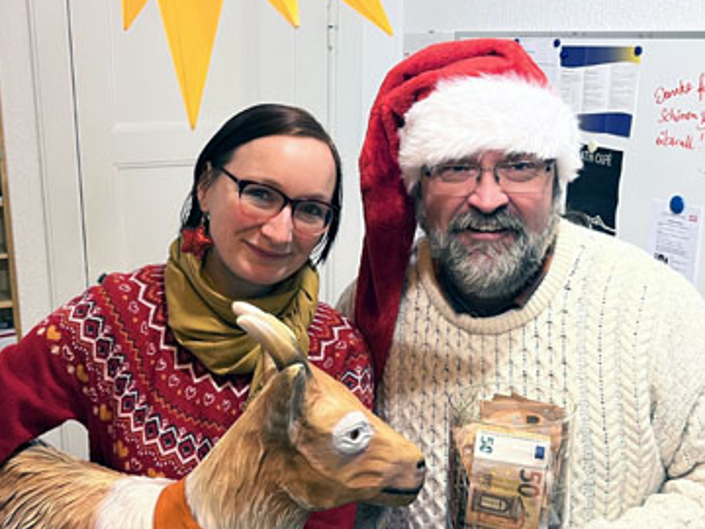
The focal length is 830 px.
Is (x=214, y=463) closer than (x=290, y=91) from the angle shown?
Yes

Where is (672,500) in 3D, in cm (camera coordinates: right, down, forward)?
(38, 28, 102)

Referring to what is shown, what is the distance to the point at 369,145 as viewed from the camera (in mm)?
1153

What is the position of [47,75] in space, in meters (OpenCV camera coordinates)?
(-0.92, -0.57, 2.46)

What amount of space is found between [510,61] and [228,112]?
1.72 m

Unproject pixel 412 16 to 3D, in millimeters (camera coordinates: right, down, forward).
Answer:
(192, -809, 2752)

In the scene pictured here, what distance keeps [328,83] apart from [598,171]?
3.63 ft

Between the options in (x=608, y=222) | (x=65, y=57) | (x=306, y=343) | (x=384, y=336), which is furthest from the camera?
(x=65, y=57)

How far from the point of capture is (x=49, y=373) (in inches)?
35.5

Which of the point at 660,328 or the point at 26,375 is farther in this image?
the point at 660,328

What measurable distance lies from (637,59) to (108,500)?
158 cm

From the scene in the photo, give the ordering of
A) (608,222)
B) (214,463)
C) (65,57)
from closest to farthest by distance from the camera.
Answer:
(214,463)
(608,222)
(65,57)

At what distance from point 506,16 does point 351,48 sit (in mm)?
665

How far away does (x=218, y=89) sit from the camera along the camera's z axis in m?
2.70

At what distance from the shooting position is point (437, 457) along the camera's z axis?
1.09 metres

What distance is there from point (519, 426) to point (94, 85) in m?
2.06

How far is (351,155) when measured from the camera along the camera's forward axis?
2.96 metres

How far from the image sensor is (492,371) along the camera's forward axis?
1098 mm

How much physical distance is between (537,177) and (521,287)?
144 millimetres

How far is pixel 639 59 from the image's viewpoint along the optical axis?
6.32ft

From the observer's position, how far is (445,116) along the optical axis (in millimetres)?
1054

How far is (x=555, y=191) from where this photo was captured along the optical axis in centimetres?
114

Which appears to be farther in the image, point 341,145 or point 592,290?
point 341,145
